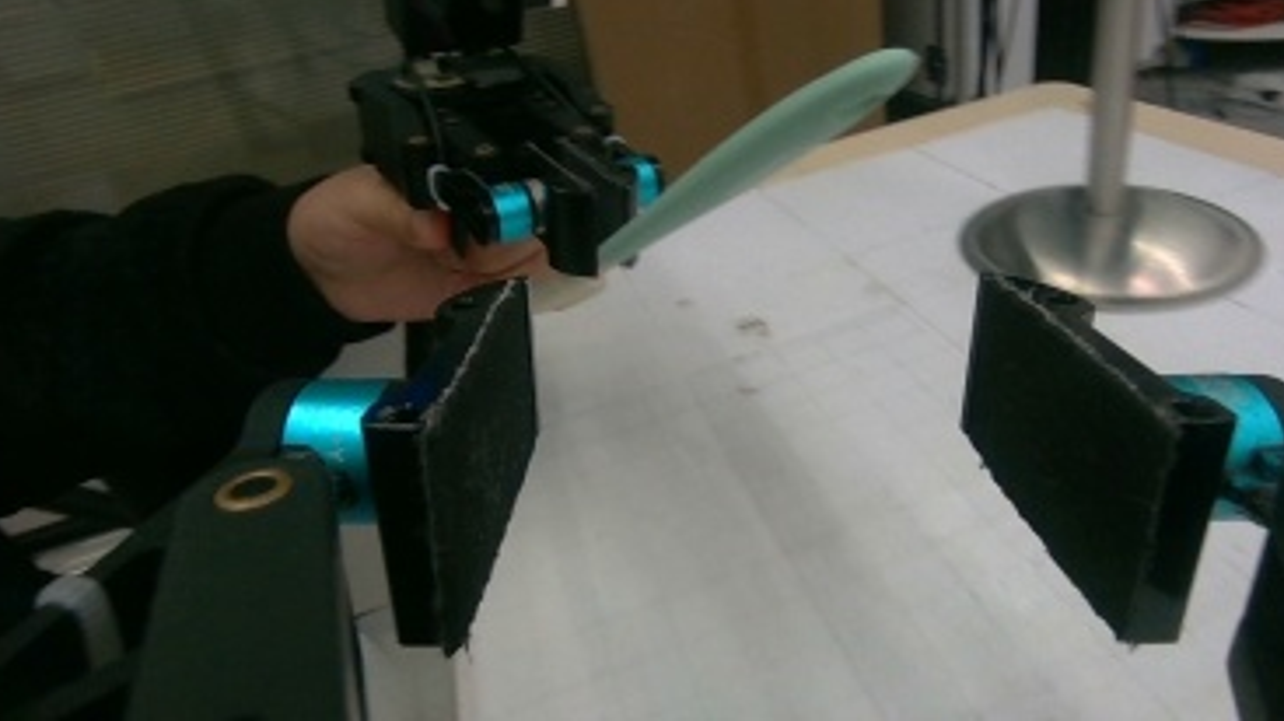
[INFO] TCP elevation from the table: 6.2 inches
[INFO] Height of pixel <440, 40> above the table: 7.3 inches
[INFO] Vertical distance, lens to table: 8.6 inches
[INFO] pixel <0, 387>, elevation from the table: 3.3 inches
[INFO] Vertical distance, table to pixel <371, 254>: 4.6 inches
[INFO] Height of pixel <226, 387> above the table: 2.5 inches
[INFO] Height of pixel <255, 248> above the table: 4.7 inches
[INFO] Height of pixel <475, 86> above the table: 6.8 inches
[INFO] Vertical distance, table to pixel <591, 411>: 0.0 inches
